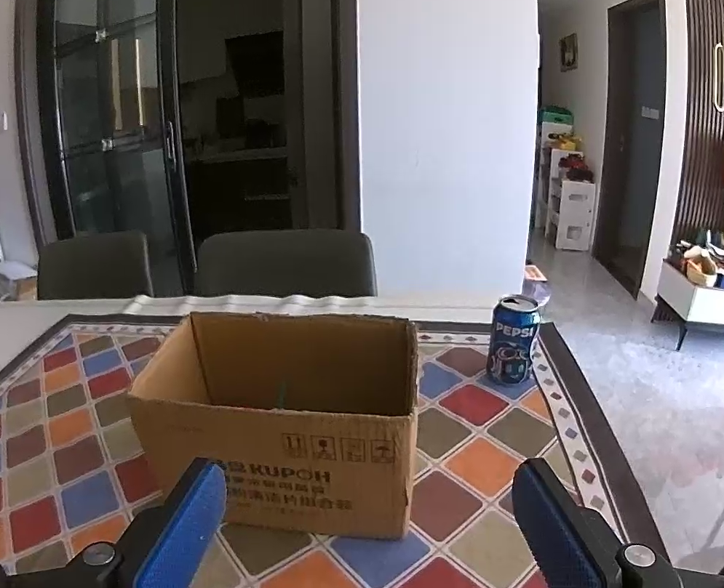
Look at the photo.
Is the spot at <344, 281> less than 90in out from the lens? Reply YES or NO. YES
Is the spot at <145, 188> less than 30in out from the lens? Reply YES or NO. NO
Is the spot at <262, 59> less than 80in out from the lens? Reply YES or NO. NO
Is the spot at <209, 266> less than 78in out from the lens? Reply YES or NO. YES
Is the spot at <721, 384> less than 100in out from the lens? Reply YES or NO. YES
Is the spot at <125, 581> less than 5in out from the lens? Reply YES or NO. YES
